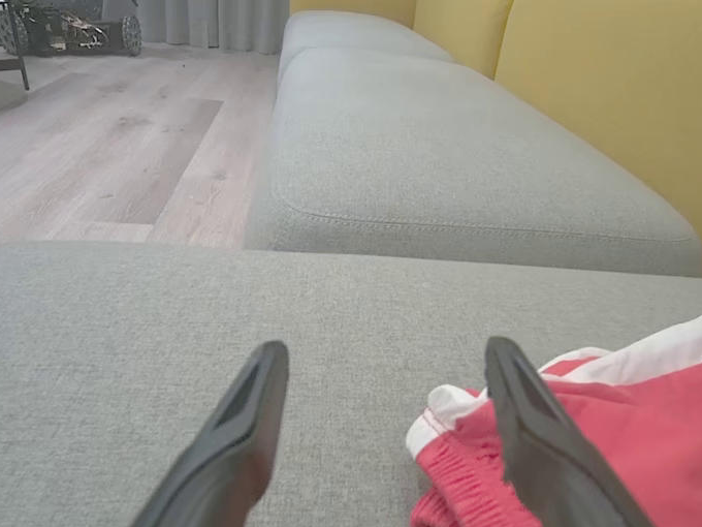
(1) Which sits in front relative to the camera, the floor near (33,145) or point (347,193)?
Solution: point (347,193)
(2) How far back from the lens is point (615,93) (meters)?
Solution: roughly 0.89m
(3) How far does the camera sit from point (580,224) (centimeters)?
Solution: roughly 57cm
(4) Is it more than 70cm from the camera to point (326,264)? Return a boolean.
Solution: false
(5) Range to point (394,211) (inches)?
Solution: roughly 22in
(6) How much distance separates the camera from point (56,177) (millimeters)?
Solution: roughly 1394mm
